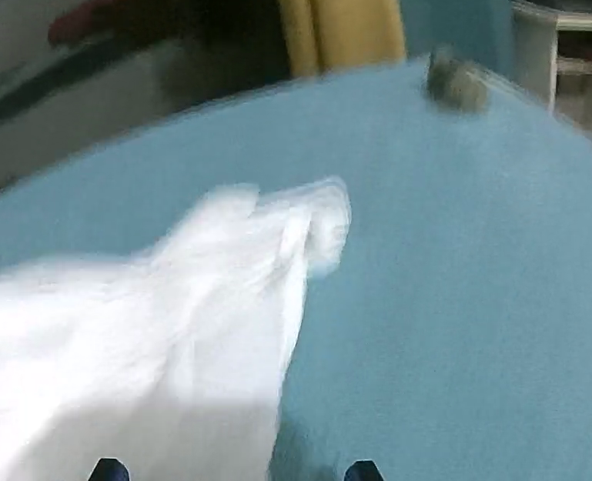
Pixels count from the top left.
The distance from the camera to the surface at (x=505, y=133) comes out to 11.1 inches.
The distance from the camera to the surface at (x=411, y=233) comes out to 8.7 inches.
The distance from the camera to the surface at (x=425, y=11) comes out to 27.4 inches.
